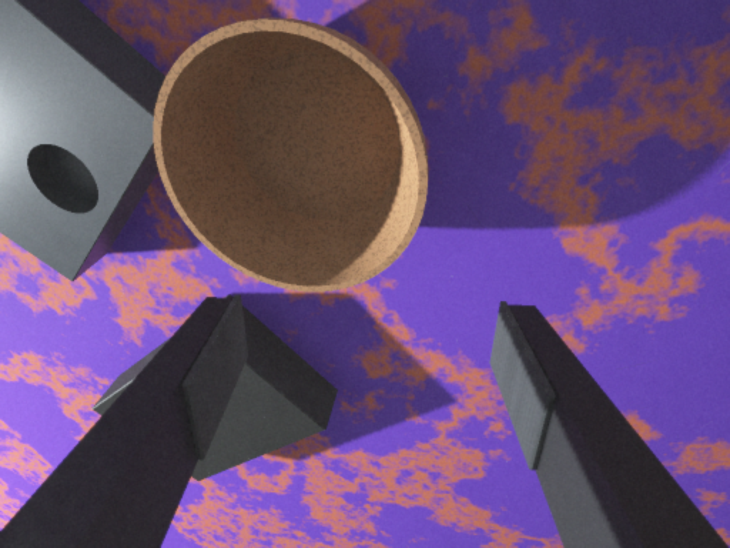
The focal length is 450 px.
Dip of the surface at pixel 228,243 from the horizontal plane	85°
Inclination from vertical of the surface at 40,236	90°
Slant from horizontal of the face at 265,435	0°
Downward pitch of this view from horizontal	53°
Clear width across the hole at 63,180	3 centimeters
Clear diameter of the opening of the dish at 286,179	10 centimeters
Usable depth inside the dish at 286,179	4 centimeters
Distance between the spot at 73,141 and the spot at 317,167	11 centimeters
